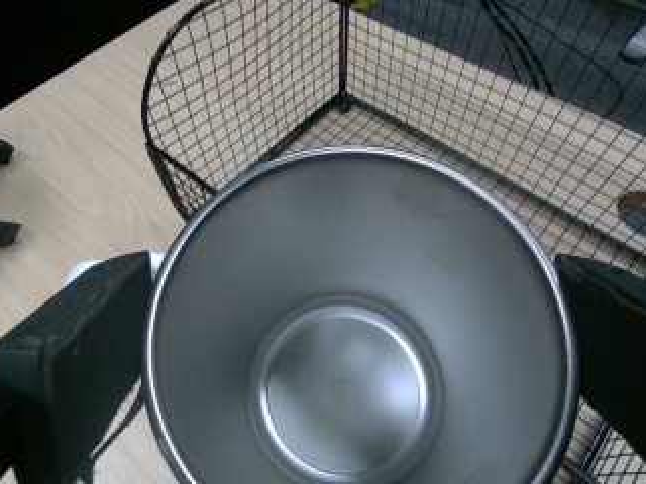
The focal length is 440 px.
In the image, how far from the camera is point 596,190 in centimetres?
36.7

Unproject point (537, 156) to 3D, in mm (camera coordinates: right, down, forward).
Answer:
(187, -75, 387)

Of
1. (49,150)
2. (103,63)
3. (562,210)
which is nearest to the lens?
(562,210)

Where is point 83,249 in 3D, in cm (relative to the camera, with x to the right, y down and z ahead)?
(-19.7, 0.6, 35.4)

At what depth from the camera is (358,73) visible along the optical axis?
45.7 cm

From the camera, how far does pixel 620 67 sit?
1.339 metres

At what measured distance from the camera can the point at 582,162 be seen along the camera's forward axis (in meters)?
0.384

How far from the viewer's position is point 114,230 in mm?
362

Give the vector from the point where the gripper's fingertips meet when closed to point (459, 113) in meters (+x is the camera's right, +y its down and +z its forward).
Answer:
(0.124, -0.128, 0.307)

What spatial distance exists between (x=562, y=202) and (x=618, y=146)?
0.092m

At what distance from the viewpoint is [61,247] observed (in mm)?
356

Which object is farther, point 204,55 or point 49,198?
point 204,55

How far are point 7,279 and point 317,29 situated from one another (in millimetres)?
404

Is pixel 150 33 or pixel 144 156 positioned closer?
pixel 144 156

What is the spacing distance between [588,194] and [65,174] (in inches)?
18.01

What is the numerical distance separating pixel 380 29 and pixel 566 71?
1116 mm

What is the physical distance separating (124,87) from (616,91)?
1.380 metres

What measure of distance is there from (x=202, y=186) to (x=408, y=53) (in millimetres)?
317

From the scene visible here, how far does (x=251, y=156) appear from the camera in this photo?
0.397m

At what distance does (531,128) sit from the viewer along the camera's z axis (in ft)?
1.334

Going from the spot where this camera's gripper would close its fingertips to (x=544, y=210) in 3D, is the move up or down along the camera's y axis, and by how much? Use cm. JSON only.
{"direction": "up", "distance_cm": 3.2}

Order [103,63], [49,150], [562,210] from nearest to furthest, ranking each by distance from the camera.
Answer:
[562,210]
[49,150]
[103,63]

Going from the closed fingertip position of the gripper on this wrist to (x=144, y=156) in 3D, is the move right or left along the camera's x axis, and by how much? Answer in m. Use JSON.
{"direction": "left", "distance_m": 0.172}

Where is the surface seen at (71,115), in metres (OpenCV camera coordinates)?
(-0.256, -0.128, 0.437)

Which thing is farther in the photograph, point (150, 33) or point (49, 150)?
point (150, 33)

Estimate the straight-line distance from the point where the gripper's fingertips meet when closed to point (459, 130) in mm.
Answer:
334

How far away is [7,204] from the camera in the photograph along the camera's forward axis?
0.381m
